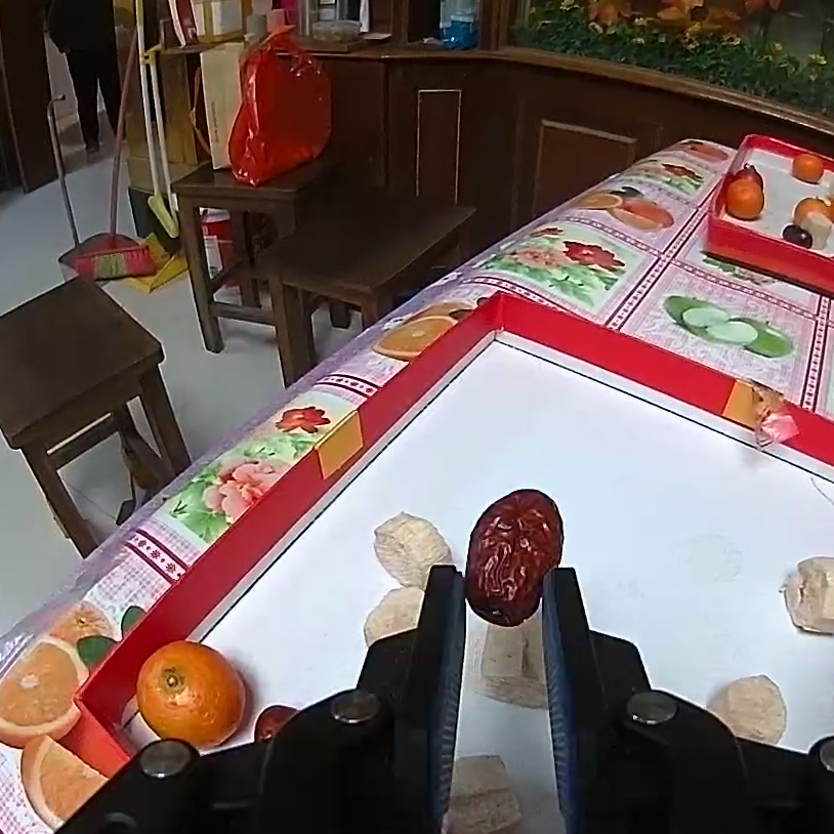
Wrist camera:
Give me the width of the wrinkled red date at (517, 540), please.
I'd estimate 1.5 centimeters.
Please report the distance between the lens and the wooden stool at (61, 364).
Around 63.2 centimeters.
